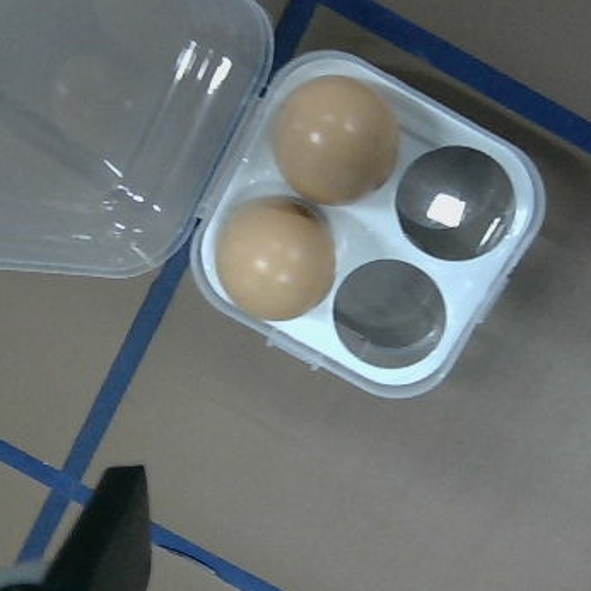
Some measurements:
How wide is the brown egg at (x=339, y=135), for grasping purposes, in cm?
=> It measures about 3.9 centimeters.
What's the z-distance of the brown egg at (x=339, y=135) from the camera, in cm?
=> 23.6 centimeters or so.
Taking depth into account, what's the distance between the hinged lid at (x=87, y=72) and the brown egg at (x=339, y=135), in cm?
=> Straight line: 11.8 centimeters.
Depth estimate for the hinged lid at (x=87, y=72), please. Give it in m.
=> Roughly 0.300 meters.
